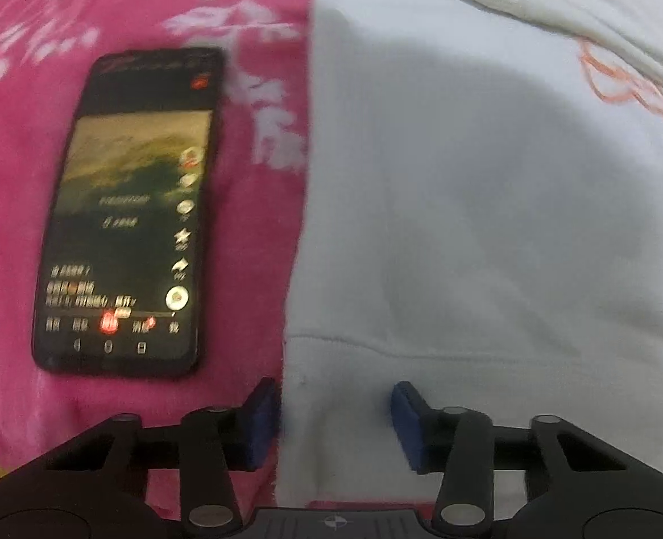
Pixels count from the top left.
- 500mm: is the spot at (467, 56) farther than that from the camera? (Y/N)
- N
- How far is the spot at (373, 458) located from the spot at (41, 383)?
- Roughly 135mm in a straight line.
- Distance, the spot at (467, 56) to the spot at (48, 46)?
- They're about 247mm apart.
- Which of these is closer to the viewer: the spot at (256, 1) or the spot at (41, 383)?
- Should be the spot at (41, 383).
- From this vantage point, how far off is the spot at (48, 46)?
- Roughly 187mm.
